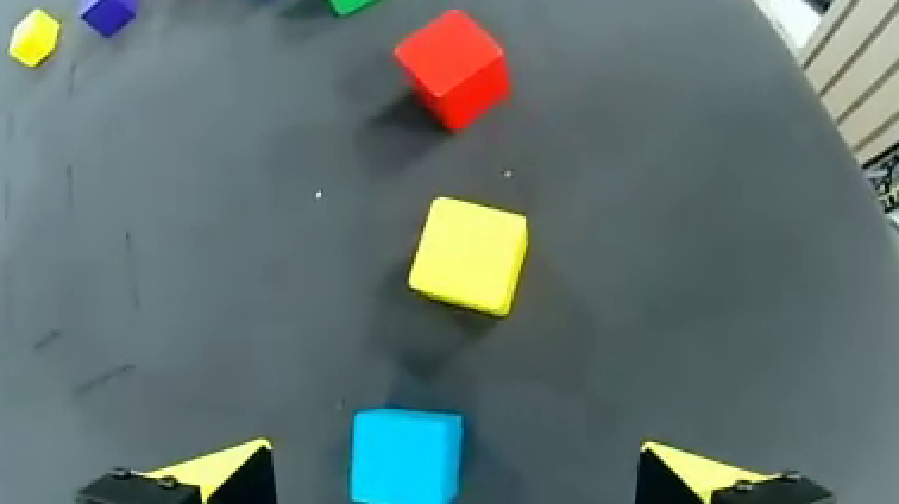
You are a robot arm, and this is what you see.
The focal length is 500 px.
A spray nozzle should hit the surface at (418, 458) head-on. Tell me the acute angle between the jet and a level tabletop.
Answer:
88°
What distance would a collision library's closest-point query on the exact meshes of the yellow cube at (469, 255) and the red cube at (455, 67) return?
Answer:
35 millimetres
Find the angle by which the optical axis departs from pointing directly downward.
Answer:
17°
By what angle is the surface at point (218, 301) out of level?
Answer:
0°
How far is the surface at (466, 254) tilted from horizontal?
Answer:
0°
